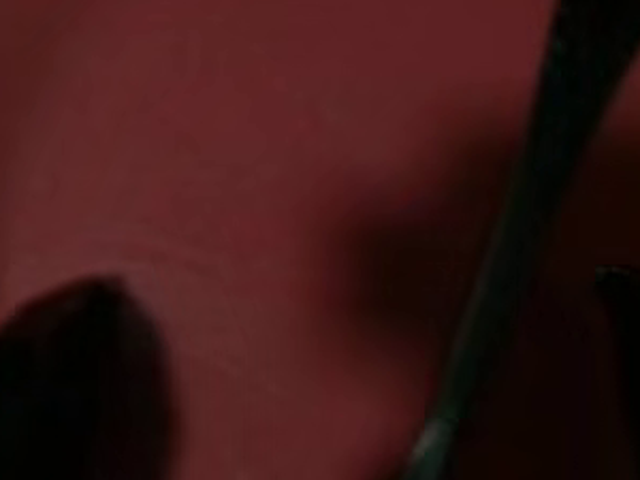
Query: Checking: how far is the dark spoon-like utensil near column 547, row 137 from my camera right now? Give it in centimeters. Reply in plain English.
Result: I'd estimate 12.5 centimetres.
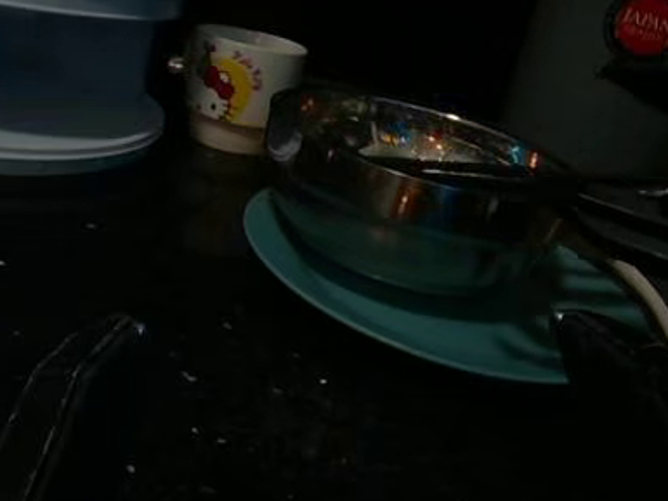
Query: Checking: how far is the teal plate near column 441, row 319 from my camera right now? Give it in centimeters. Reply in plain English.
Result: I'd estimate 35.7 centimetres.
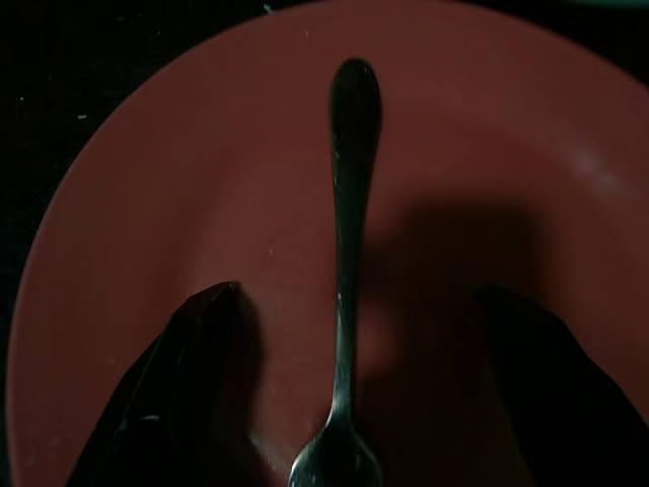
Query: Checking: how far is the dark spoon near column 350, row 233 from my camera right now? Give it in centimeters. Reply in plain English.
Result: I'd estimate 11.1 centimetres.
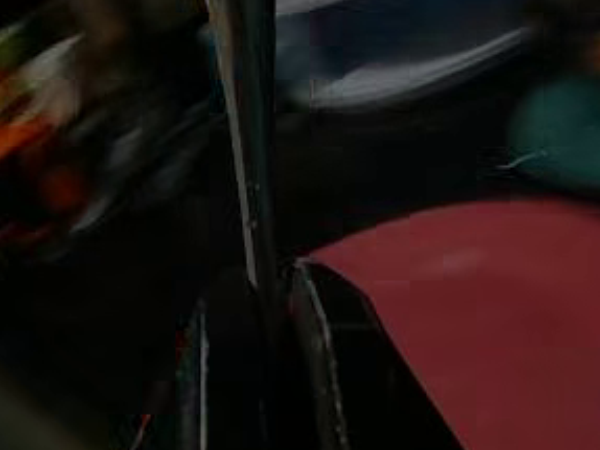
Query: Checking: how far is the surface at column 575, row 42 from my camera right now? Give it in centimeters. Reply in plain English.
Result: I'd estimate 43.8 centimetres.
